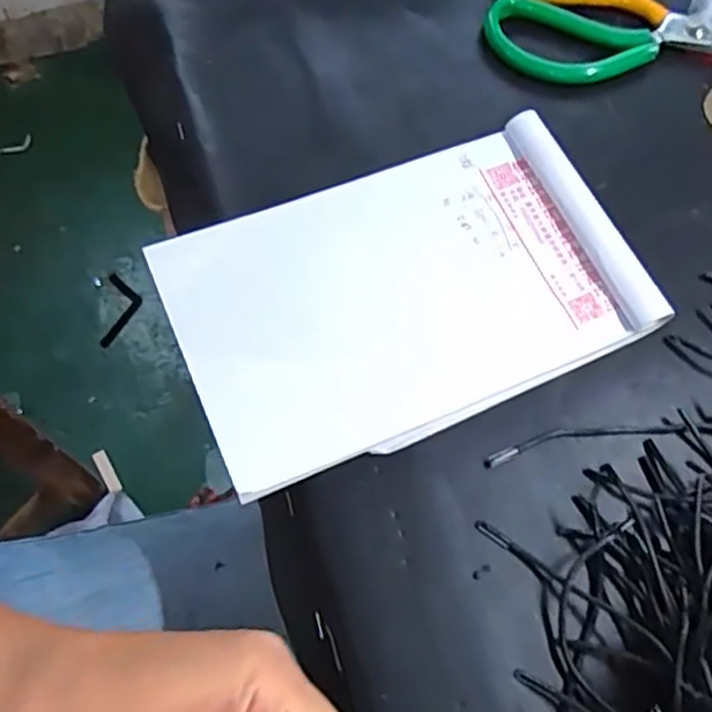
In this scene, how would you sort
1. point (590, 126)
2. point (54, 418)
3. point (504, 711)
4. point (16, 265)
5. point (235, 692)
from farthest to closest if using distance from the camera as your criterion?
point (16, 265) > point (54, 418) > point (590, 126) > point (504, 711) > point (235, 692)

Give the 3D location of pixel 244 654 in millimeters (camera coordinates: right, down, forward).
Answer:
(-33, 88, 211)

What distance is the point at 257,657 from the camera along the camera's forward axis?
0.211 metres

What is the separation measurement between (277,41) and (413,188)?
0.451 feet

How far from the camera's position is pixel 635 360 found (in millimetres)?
349

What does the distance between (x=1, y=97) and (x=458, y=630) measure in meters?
1.310

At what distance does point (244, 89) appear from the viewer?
42.9cm

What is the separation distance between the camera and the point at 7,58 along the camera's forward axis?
1.335 metres

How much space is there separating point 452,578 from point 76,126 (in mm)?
1174

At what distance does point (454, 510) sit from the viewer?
0.314 meters

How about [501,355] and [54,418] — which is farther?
[54,418]

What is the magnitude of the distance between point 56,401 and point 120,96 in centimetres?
54.9

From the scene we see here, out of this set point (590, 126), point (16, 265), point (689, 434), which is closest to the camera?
point (689, 434)

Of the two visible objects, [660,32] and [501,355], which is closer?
[501,355]

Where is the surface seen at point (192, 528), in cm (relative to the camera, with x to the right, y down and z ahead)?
(-10.1, 10.7, 44.4)

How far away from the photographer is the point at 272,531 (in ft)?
1.037

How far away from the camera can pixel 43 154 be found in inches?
48.28

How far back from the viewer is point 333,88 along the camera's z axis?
0.428 meters

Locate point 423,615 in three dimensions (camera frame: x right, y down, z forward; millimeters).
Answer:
(28, 107, 296)

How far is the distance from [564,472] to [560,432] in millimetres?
18

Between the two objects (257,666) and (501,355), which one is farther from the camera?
(501,355)

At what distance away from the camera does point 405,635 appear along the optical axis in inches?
11.53

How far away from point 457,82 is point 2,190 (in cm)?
102.6
